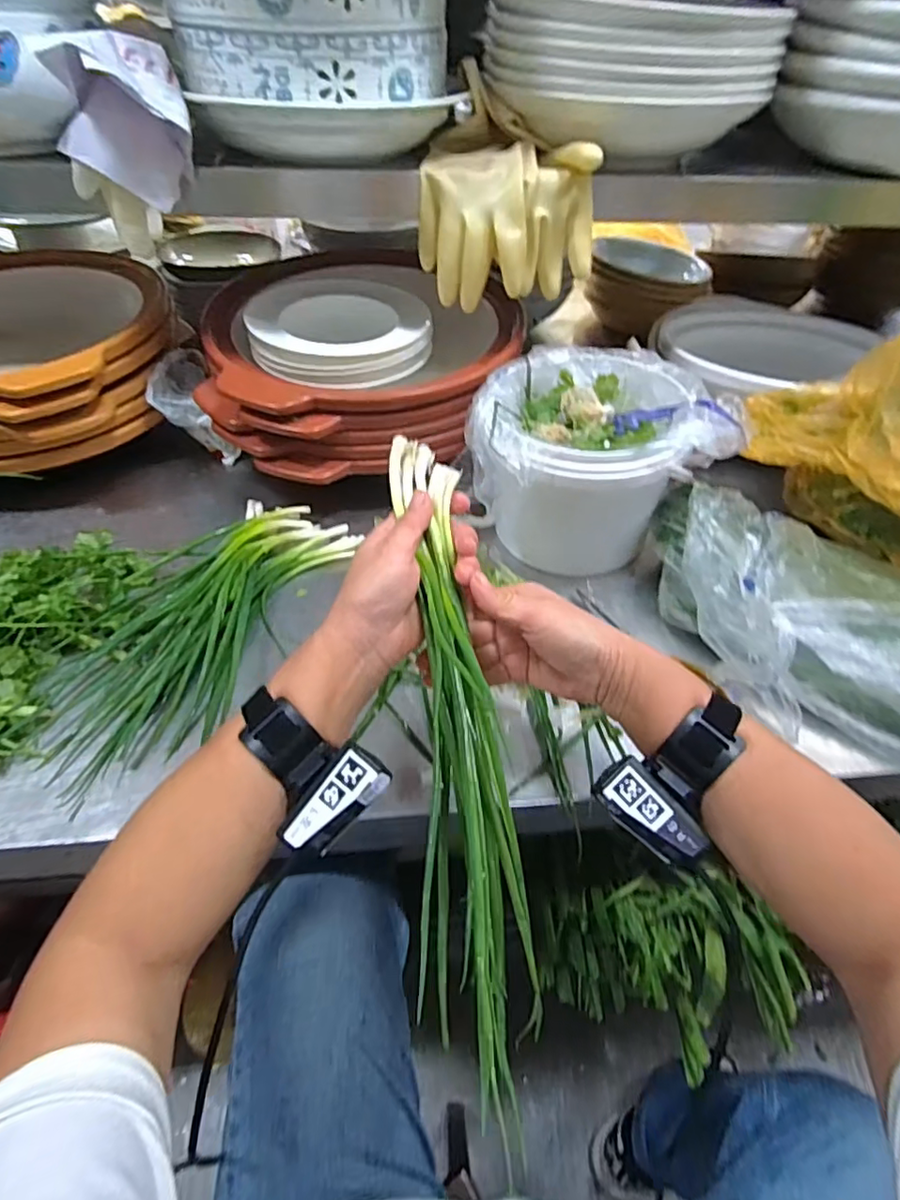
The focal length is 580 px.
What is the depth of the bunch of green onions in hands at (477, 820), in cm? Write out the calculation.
Edge pixels: (451, 467), (486, 1111)
Physical span ~ 40.4 cm
Span in pixels = sqrt((486 - 451)**2 + (1111 - 467)**2) = 645 px
Distance = focal length * physical span / span in pixels = 580 * 40.4 / 645 = 36.3 cm
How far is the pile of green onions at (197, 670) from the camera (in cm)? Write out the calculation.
Edge pixels: (346, 526), (72, 815)
Physical span ~ 37.9 cm
Span in pixels = sqrt((346 - 72)**2 + (815 - 526)**2) = 398 px
Distance = focal length * physical span / span in pixels = 580 * 37.9 / 398 = 55.2 cm
